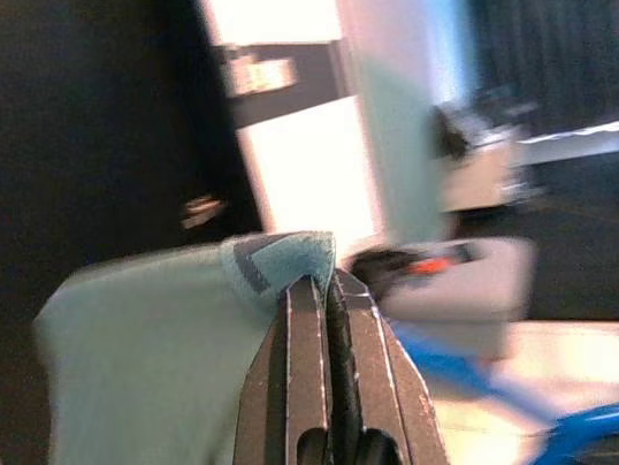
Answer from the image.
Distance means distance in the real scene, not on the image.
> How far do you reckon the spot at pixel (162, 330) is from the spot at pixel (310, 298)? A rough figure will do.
2in
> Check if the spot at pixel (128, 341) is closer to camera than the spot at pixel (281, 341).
No
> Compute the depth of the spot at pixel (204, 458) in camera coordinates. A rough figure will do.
5in
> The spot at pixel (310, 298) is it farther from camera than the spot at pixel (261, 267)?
No
